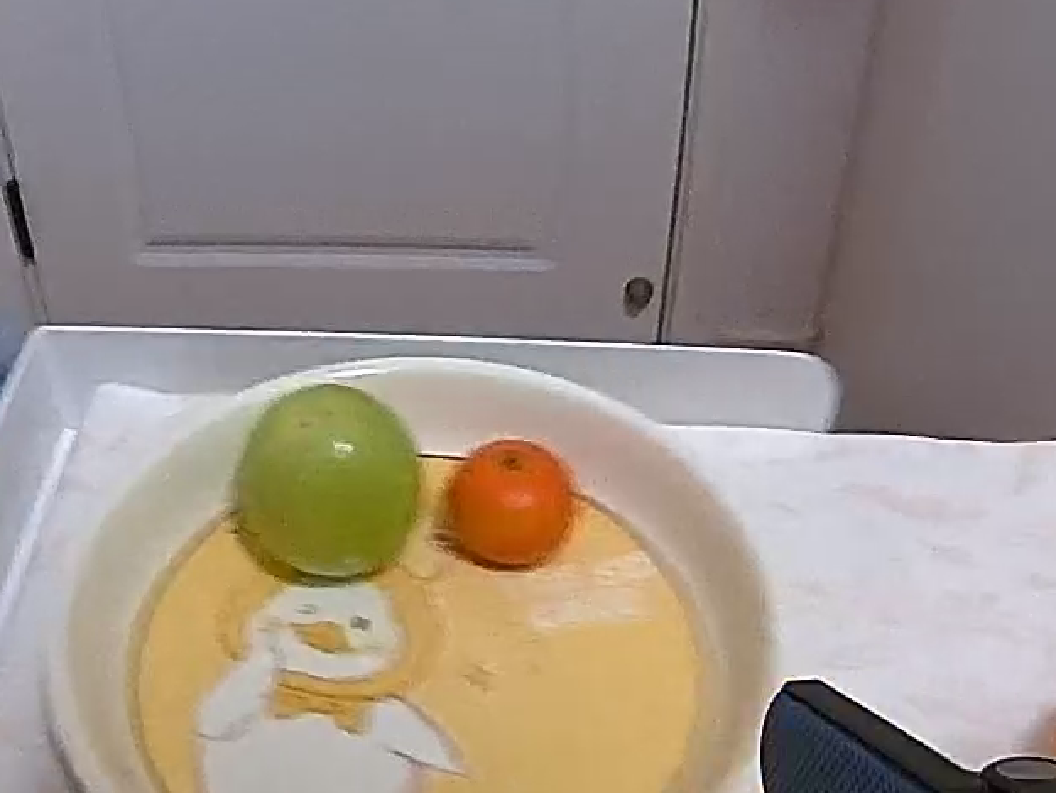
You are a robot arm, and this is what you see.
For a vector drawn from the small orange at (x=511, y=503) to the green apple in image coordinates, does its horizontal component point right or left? Left.
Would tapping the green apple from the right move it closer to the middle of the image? No.
